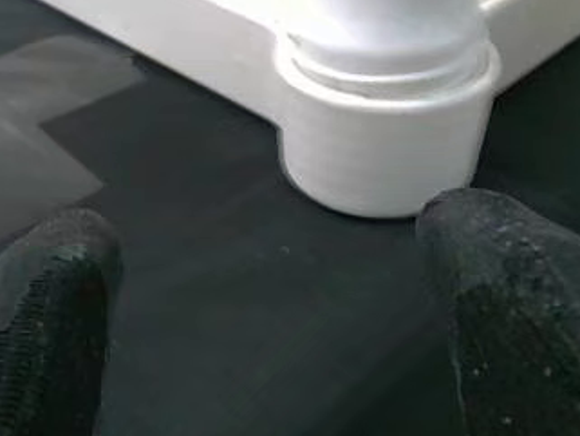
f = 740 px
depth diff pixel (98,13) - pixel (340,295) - 3.4 inches
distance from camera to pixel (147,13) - 9.4 inches
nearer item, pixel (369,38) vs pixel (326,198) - pixel (369,38)
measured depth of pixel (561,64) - 9.5 inches
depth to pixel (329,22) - 6.7 inches
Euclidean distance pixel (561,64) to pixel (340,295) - 4.8 inches
